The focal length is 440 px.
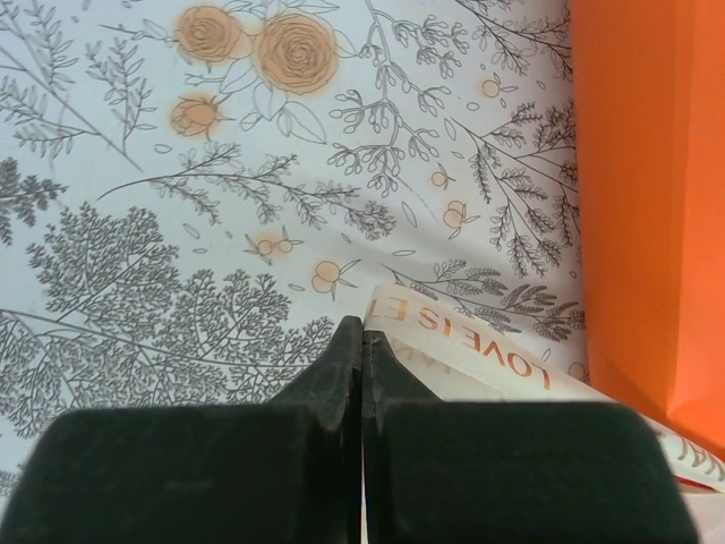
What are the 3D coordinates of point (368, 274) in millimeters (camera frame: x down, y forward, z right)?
(1, 209, 5)

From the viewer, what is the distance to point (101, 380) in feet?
0.62

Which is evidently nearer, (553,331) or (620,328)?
(620,328)

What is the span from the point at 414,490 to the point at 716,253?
18.1cm

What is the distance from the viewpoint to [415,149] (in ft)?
0.71

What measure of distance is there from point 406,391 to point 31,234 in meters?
0.19

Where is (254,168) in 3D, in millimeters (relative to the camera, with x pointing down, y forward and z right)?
(-48, 204, -48)

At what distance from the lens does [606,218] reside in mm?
184

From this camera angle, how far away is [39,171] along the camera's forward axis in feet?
0.62

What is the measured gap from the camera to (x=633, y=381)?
0.18 meters

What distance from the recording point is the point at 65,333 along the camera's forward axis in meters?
0.19

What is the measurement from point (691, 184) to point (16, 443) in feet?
0.93

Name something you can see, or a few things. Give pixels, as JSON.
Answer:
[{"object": "ribbon", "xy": [476, 347]}]

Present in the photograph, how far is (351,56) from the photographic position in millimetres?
213

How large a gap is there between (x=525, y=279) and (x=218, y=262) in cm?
14.8

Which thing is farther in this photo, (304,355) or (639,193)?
(304,355)

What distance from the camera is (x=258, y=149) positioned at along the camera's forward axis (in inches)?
8.04

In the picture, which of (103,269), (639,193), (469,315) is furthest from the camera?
(469,315)
